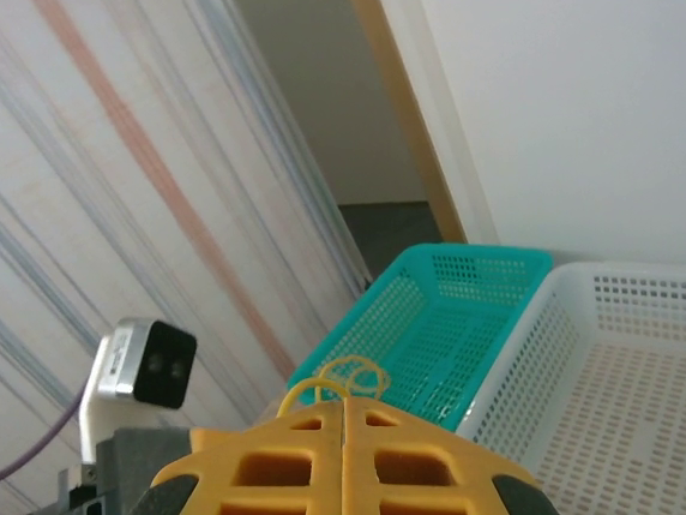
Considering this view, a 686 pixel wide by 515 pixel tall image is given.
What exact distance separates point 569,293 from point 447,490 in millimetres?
626

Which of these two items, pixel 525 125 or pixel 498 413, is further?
pixel 525 125

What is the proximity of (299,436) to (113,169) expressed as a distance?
2.324 ft

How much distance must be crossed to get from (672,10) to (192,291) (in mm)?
735

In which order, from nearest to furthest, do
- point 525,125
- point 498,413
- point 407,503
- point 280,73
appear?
point 407,503 → point 498,413 → point 525,125 → point 280,73

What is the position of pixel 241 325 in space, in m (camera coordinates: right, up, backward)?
(-0.182, -0.123, -0.851)

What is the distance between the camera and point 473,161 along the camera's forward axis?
2.562ft

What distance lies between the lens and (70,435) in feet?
2.164

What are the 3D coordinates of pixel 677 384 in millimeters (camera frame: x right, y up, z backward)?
(378, -144, -532)

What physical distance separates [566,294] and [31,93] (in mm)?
746

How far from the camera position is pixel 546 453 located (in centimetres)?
53.2

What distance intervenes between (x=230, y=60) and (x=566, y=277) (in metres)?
0.635

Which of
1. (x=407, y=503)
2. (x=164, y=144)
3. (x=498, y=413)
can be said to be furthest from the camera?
(x=164, y=144)

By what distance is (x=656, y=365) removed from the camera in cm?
56.1

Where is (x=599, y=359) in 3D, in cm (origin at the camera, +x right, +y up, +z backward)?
(32.8, -13.0, -60.2)

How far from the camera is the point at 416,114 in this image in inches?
30.63

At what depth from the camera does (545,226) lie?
0.765 m

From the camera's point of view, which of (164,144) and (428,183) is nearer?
(164,144)

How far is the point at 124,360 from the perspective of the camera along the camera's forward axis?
0.230 meters

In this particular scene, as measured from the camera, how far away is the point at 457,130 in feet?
2.490

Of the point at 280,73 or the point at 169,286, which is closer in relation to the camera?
the point at 169,286

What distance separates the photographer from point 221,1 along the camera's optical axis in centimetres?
76.2

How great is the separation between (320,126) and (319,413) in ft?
10.167
